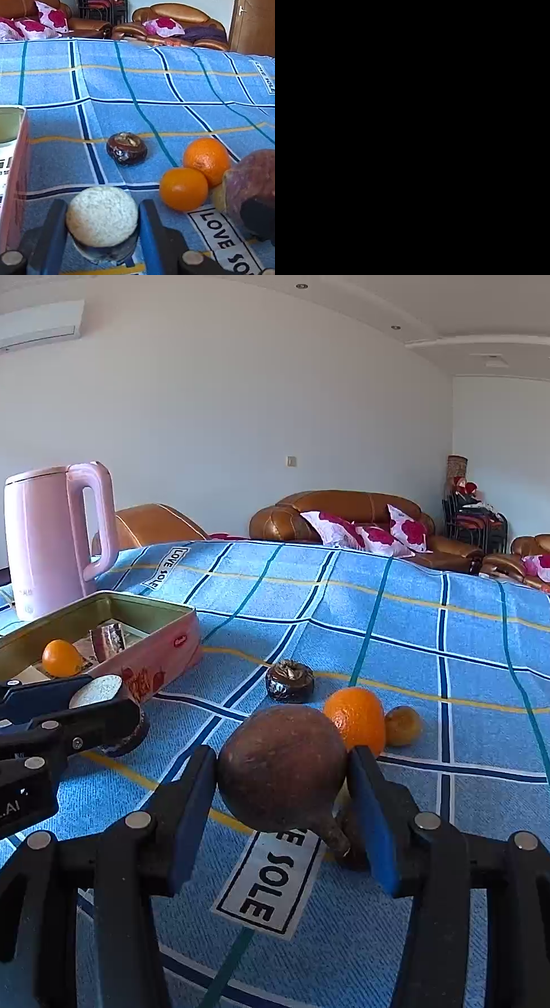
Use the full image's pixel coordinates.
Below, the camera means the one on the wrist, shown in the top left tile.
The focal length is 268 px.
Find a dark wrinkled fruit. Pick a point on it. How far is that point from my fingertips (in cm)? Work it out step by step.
Where the fingertips would meet: at (101, 209), depth ~ 13.1 cm
Dark wrinkled fruit: at (126, 148), depth ~ 25.0 cm
Forward = object depth - fingertip depth = 25.0 - 13.1 = 11.9 cm
Right of the fingertips ~ 2.3 cm
Down from the fingertips ~ -2.7 cm
Straight-line distance = sqrt(forward**2 + right**2 + down**2) = sqrt(11.9**2 + 2.3**2 + (-2.7)**2) = 12.4 cm
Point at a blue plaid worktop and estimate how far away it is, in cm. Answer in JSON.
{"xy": [110, 86], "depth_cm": 37.7}
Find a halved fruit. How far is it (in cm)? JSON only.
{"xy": [102, 215], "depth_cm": 11.2}
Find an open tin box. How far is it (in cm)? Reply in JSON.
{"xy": [16, 164], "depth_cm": 17.6}
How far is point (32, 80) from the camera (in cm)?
37.7
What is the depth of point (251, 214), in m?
0.117
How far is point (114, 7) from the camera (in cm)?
362.8
